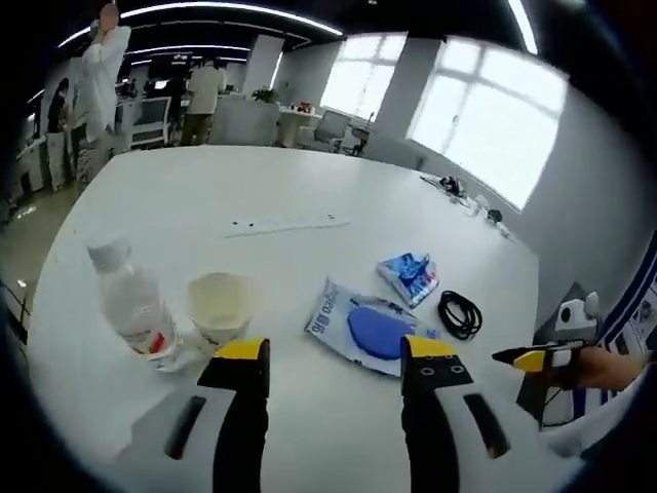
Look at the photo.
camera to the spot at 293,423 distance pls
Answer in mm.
170 millimetres, roughly.

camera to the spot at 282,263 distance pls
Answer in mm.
360 millimetres, roughly.

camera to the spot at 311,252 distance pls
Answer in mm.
408 millimetres, roughly.

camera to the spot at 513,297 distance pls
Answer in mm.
526 millimetres, roughly.

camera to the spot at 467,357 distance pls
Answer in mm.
301 millimetres, roughly.

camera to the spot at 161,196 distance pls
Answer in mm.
386 millimetres, roughly.

